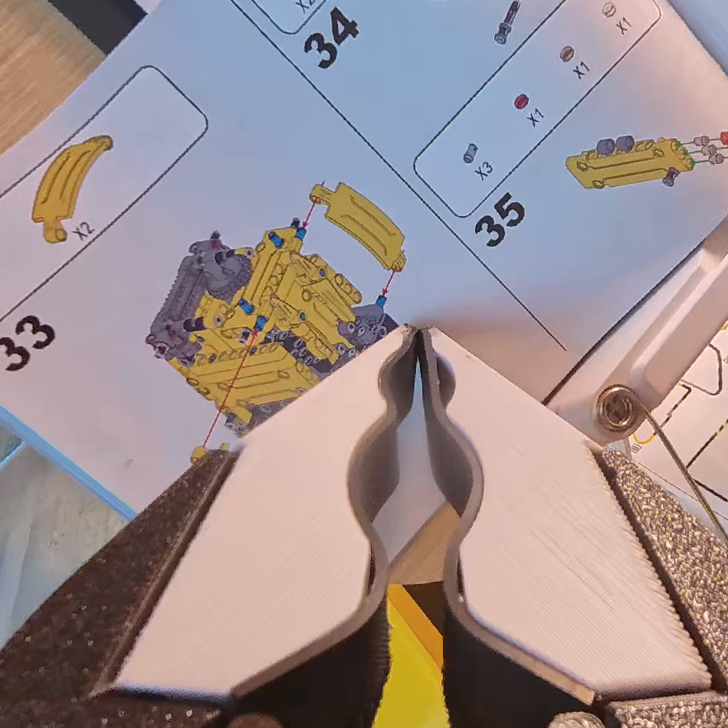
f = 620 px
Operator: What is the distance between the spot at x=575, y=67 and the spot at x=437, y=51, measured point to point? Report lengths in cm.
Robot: Approx. 3.3 cm.
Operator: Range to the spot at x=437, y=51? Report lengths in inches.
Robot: Approx. 5.5 in.
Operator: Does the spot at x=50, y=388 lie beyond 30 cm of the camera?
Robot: No.
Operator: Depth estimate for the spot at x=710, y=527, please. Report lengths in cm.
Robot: Approx. 25.4 cm.
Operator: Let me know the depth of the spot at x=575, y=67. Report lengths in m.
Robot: Approx. 0.143 m.
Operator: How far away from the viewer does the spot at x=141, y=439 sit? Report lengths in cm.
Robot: Approx. 13.9 cm.
